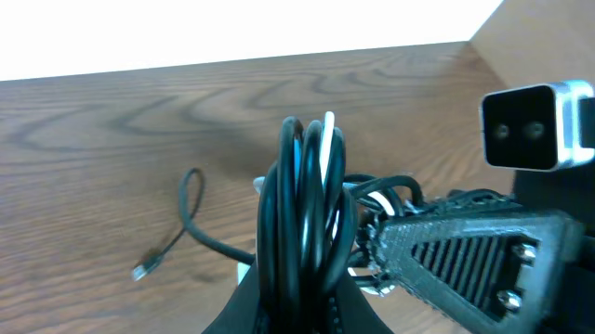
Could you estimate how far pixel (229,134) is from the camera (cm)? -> 46.5 cm
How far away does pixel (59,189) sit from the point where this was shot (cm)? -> 35.8 cm
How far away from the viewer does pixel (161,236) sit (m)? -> 0.367 m
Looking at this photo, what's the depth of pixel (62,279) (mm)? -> 317 mm
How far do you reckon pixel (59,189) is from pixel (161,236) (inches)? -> 5.2 in
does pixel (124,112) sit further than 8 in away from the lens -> Yes
